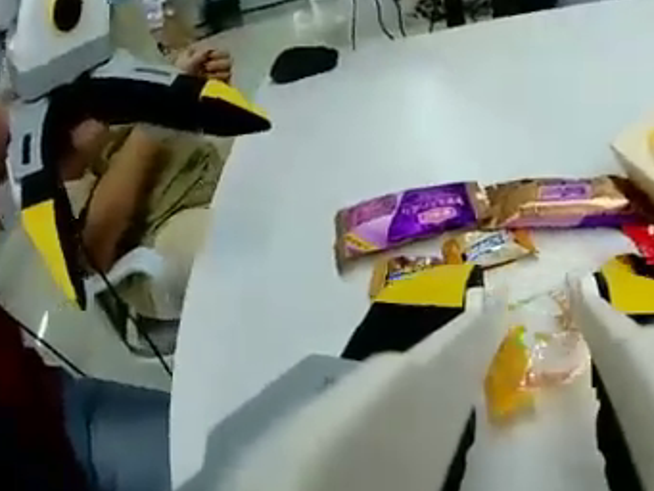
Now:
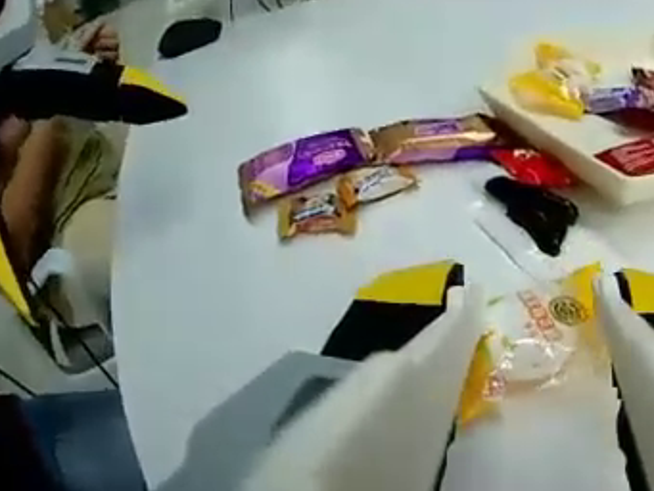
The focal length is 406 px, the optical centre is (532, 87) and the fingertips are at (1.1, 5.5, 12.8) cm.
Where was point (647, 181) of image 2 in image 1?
out of view
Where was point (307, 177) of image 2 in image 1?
[410, 235]
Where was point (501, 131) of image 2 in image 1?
[635, 197]
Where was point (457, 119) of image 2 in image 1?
[586, 181]
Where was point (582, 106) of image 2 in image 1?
out of view
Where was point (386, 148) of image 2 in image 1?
[503, 211]
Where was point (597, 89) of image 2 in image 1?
out of view
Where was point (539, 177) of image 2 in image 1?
out of view
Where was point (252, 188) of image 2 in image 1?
[346, 241]
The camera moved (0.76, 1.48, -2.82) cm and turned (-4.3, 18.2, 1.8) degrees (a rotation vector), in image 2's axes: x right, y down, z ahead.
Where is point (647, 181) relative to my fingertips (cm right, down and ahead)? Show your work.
Same point in image 1: out of view, so can't triangulate
Estimated depth ≈ 17.2 cm
Right of the camera ≈ 5.1 cm
Down from the camera ≈ 4.2 cm
From the fingertips = (right, down, depth) − fingertips = (5.1, 4.2, 17.2) − (1.1, 5.5, 12.8) = (4.0, -1.3, 4.4) cm
Would the fingertips close on that exact spot? no
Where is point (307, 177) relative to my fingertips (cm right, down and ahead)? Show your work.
Same point in image 1: (410, 235)
Lens distortion: large, but it mostly cancels out here
Corrected for the turn = (410, 235) rotated by (4.3, -18.2, -1.8) degrees = (260, 228)
Disparity in y = 228 − 177 = 51 px
Pixels from centre = 228 − 87 = 141 px
Depth = (focal length × move down − pixels from centre × move ahead) / disparity = (406 × 1.48 − 141 × (-2.82)) / 51 = (600.88 − (-397.62)) / 51 = 998.5 / 51 = 19.6 cm
Right of the camera ≈ -12.4 cm
Down from the camera ≈ 5.0 cm
From the fingertips = (right, down, depth) − fingertips = (-12.4, 5.0, 19.6) − (1.1, 5.5, 12.8) = (-13.5, -0.5, 6.8) cm
Would the fingertips close on that exact spot? no
